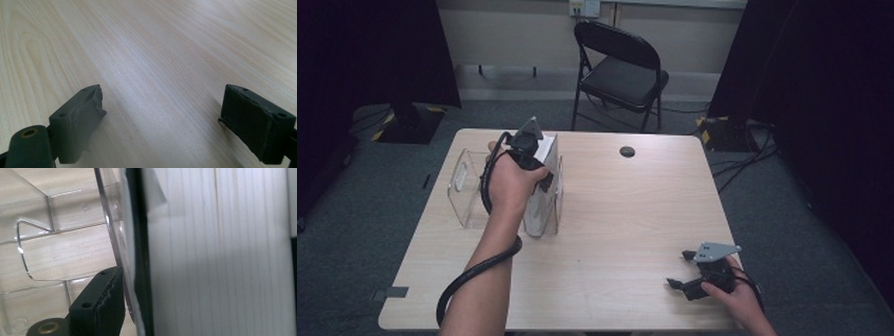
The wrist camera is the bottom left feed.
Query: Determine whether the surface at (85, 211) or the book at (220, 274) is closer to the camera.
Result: book at (220, 274)
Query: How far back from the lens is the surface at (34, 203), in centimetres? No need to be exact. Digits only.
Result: 27
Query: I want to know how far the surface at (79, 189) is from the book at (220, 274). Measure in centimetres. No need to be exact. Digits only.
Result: 24
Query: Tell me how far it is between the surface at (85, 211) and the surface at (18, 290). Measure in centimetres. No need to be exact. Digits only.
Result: 11
